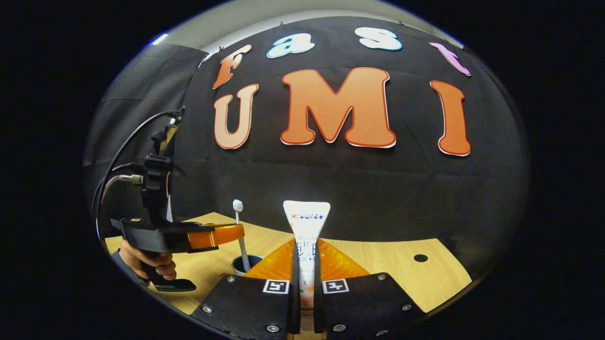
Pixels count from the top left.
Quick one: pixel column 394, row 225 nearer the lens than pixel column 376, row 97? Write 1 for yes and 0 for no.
0

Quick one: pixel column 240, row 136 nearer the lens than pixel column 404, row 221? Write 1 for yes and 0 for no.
0

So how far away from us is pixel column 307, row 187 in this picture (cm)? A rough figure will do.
47

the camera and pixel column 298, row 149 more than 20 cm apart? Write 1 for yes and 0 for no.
1

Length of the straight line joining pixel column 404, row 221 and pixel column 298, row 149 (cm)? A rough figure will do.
42

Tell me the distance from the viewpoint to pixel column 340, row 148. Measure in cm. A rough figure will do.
41

